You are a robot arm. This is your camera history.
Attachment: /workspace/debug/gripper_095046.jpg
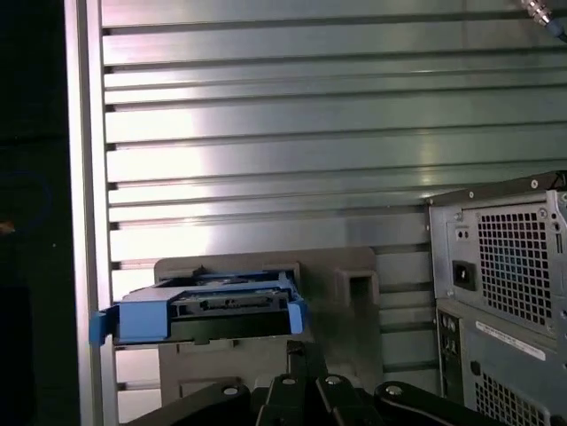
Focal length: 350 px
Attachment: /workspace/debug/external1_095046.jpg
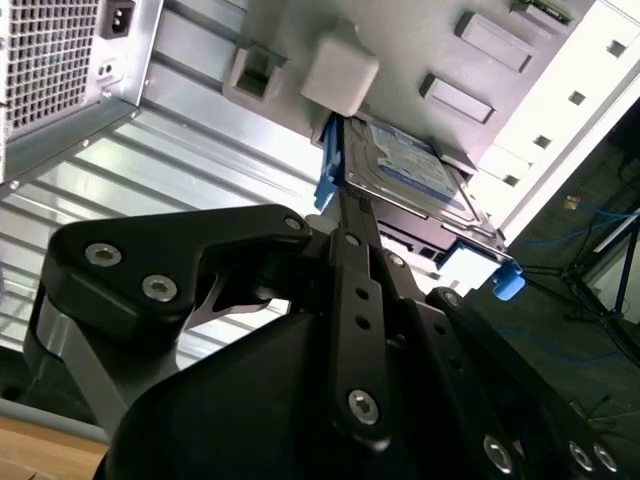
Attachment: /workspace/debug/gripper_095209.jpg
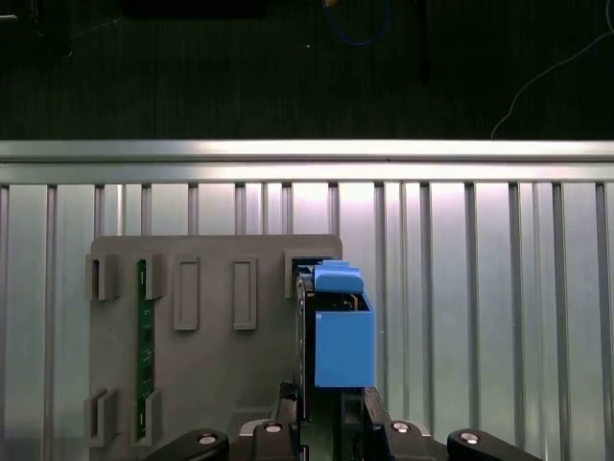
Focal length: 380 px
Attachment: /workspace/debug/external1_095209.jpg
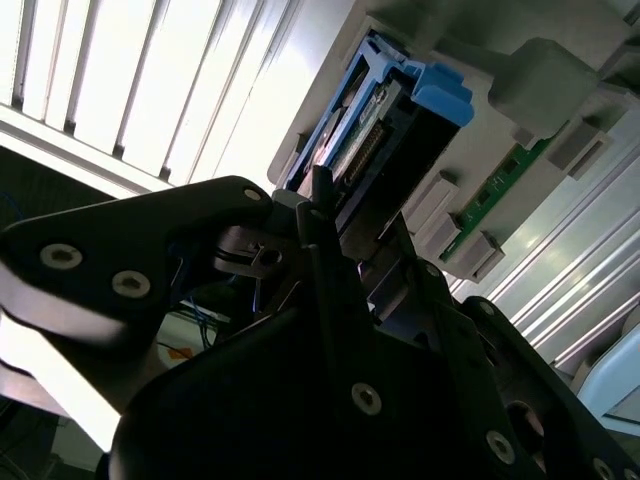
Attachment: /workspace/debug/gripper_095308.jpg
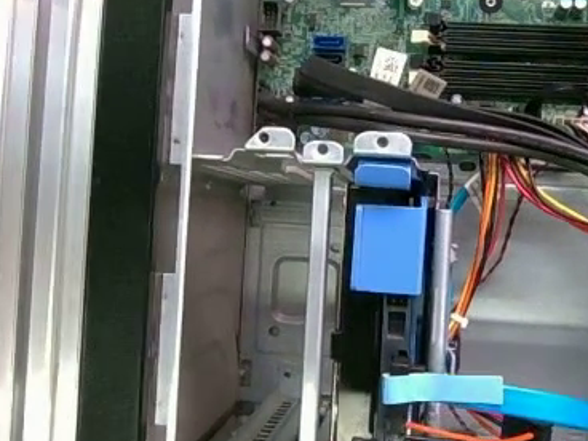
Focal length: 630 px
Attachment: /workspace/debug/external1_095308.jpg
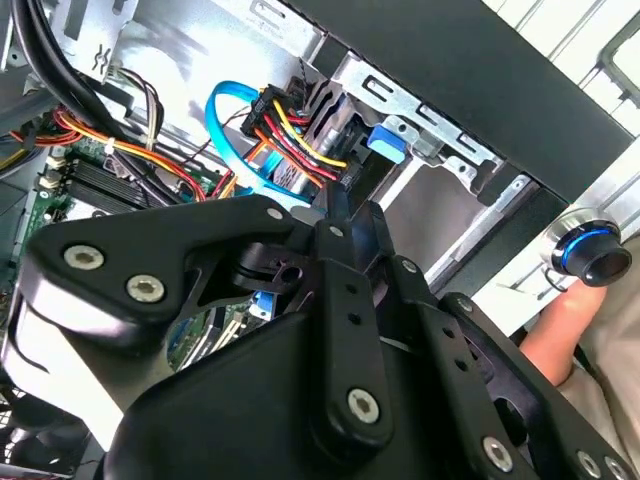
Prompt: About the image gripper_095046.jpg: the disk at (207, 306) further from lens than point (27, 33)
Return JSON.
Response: {"estimate": false}

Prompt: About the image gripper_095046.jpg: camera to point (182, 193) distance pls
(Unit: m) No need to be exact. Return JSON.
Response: {"estimate_m": 0.35}

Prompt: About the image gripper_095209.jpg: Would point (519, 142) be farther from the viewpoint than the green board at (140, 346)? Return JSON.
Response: {"estimate": true}

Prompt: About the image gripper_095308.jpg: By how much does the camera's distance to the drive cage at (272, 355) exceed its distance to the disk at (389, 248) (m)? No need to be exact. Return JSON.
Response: {"estimate_m": 0.16}

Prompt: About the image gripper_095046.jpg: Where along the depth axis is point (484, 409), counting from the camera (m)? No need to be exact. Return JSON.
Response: {"estimate_m": 0.27}

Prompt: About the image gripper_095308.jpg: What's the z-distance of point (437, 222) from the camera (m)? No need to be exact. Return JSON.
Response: {"estimate_m": 0.19}

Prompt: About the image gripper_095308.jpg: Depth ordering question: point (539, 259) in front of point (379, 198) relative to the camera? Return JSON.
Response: {"estimate": false}

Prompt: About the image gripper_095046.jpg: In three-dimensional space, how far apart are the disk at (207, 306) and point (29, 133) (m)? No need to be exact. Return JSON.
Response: {"estimate_m": 1.28}

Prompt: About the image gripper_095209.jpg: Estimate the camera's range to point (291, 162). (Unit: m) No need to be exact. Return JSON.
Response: {"estimate_m": 0.32}

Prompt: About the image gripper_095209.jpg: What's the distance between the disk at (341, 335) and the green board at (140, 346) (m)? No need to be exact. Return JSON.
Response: {"estimate_m": 0.22}

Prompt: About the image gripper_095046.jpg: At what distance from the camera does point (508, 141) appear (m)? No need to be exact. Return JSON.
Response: {"estimate_m": 0.36}

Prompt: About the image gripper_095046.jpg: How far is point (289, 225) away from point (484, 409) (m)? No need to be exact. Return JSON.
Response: {"estimate_m": 0.22}

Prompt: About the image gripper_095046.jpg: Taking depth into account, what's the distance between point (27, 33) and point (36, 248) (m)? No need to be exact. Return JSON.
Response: {"estimate_m": 0.72}

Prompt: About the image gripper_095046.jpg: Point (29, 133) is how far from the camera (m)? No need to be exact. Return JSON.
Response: {"estimate_m": 1.15}

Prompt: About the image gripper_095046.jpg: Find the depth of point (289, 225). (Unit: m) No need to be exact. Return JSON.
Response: {"estimate_m": 0.35}

